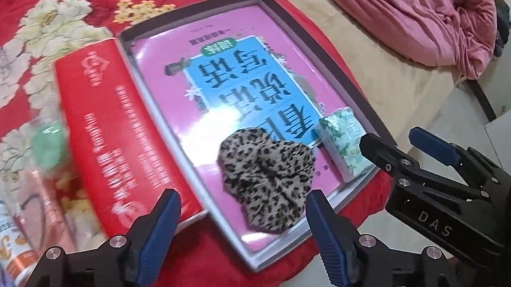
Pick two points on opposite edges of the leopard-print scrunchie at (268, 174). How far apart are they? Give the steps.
True size ≈ 7.8 cm
Edges: (247, 217), (275, 140)
Apparent size = √((275 - 247)² + (217 - 140)²) = 82 px
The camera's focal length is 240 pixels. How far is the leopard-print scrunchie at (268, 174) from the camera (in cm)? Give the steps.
Distance = focal length × true size / apparent size = 240 × 7.8 / 82 = 22.8 cm
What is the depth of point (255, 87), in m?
0.281
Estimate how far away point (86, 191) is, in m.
0.132
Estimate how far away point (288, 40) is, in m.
0.327
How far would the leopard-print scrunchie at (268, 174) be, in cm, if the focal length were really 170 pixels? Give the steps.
Distance = focal length × true size / apparent size = 170 × 7.8 / 82 = 16.2 cm
